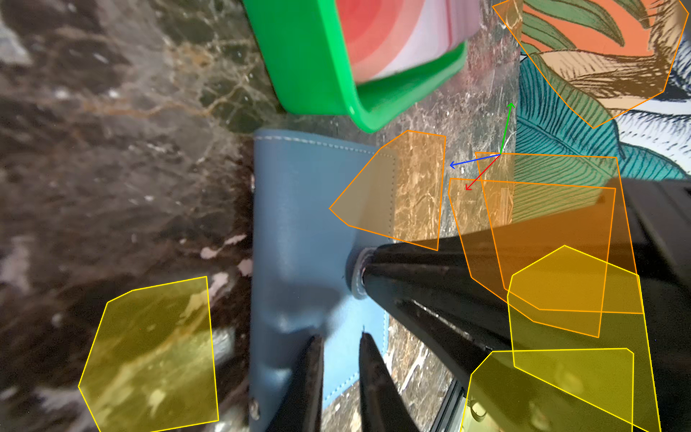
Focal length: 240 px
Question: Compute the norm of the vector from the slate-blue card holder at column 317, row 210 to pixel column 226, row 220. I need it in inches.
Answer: 1.2

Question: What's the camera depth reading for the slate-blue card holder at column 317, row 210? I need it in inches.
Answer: 3.4

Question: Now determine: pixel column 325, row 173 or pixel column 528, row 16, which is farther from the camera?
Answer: pixel column 528, row 16

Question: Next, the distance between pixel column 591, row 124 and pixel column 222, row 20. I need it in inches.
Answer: 24.7

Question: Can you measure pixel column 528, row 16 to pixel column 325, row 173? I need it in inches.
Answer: 24.2

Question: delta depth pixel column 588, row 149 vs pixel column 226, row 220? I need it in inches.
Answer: 14.8

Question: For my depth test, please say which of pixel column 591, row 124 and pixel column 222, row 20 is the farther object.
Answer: pixel column 591, row 124

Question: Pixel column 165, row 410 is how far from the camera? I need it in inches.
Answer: 2.8

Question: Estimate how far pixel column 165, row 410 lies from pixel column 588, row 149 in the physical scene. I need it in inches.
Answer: 26.2

